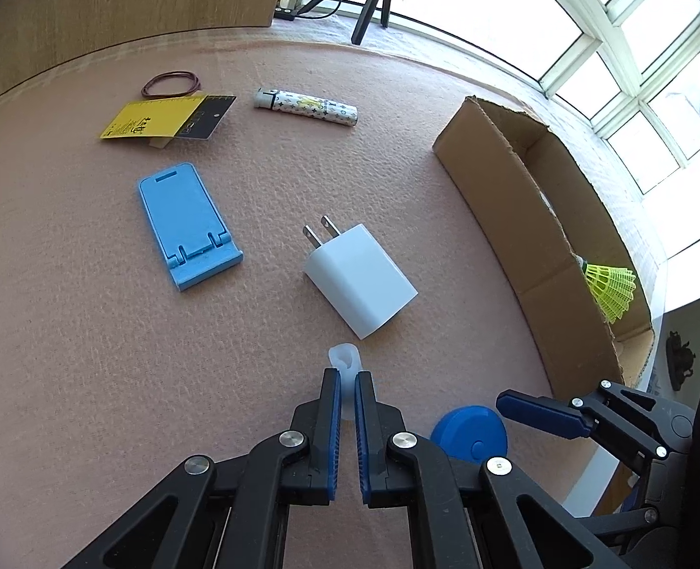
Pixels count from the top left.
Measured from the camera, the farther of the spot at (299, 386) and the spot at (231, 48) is the spot at (231, 48).
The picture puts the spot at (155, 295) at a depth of 5 in.
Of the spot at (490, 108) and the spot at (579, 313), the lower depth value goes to the spot at (579, 313).
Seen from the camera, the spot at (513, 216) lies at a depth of 8 in.
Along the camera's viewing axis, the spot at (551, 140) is 11 in out.
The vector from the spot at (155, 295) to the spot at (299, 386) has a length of 3 in.
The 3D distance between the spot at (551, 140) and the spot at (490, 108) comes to 5 in.
